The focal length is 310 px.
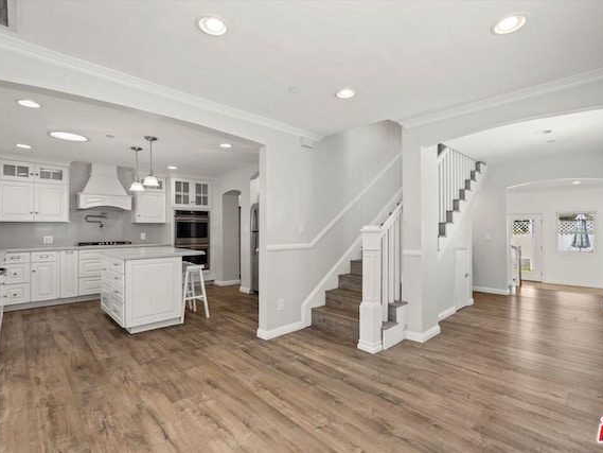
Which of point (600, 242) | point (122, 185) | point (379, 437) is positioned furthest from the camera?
point (600, 242)

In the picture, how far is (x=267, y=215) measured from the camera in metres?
3.57

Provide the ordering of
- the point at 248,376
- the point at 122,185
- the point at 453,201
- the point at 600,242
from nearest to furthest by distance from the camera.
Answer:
the point at 248,376 < the point at 453,201 < the point at 122,185 < the point at 600,242

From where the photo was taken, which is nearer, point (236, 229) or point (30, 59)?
point (30, 59)

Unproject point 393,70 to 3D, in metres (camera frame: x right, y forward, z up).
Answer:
(0.72, 2.38, 1.21)

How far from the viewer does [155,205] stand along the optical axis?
665cm

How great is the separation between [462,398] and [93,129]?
4777 millimetres

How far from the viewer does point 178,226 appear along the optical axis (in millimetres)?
6725

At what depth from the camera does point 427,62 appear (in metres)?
2.25

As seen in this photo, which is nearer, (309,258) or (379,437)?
(379,437)

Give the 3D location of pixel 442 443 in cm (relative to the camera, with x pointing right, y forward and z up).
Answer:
(83, 181, -128)

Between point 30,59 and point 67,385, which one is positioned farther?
point 67,385

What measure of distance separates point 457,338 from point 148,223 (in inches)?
250

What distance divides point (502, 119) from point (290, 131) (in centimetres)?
223

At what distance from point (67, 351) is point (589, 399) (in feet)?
15.4

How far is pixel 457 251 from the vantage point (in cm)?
481

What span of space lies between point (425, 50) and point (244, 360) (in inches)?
118

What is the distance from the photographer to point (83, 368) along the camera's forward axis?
2.88 metres

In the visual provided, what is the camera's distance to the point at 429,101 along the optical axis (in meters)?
2.94

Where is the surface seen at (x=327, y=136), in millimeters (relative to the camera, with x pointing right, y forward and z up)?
(371, 4273, 1248)

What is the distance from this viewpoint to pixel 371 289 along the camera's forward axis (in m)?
3.21

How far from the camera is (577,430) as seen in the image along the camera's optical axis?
6.24ft

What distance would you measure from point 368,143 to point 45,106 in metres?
4.13
